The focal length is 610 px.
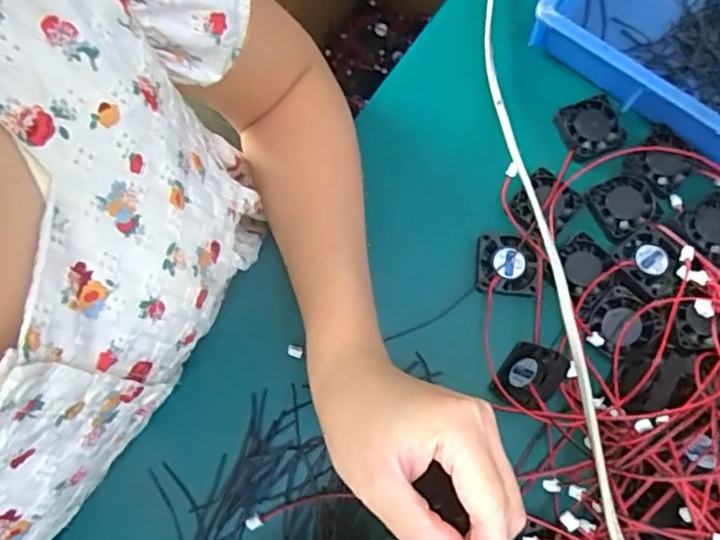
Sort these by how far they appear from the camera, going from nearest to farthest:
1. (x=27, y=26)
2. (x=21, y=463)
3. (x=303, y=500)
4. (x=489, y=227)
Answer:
(x=27, y=26)
(x=21, y=463)
(x=303, y=500)
(x=489, y=227)

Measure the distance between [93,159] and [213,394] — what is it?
200 millimetres

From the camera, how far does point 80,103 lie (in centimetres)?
22.5

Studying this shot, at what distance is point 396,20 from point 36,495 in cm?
109.6

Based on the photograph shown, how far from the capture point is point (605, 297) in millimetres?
397

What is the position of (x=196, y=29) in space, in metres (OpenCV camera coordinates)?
(-0.070, -0.103, 0.263)

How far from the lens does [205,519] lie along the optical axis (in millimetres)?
376

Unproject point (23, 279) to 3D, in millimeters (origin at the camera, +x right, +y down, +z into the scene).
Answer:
(-125, 4, 228)

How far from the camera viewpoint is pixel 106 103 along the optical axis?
0.767 ft

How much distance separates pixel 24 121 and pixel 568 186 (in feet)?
1.10

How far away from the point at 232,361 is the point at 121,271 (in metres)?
0.15

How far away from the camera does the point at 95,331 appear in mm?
259

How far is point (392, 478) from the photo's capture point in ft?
0.87

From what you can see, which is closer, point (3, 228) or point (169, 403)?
point (3, 228)

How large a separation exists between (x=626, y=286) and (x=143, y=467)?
1.066ft

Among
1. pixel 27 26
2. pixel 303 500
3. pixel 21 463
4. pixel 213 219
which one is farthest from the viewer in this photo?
pixel 303 500

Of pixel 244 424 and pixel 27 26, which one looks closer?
pixel 27 26

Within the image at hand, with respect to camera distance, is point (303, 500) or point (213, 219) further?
point (303, 500)

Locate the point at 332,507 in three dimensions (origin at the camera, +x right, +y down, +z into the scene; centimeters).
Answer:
(-1.7, 14.7, 38.0)

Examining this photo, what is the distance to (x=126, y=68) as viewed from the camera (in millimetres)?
238

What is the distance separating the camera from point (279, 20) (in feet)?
1.20

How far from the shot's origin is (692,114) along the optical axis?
40.1 cm

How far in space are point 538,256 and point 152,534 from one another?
11.79 inches
